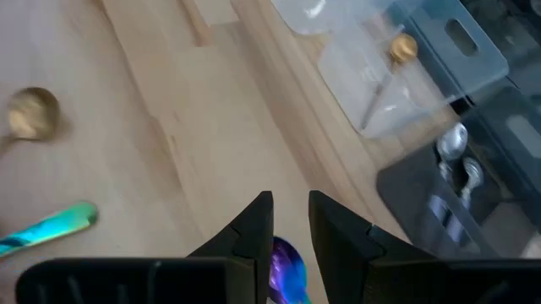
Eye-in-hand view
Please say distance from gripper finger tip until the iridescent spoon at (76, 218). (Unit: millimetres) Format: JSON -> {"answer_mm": 171}
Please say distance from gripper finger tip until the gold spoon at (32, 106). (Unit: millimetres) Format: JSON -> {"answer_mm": 216}
